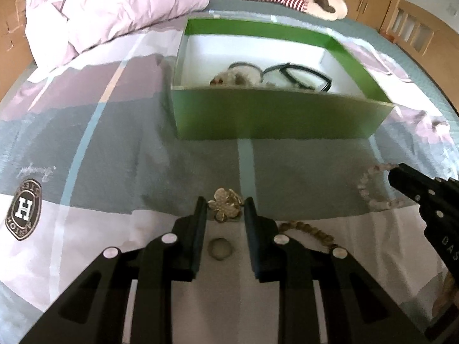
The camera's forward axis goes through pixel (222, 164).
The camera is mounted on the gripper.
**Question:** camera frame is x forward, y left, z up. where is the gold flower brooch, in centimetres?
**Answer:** (11.7, -0.1, -3.4)

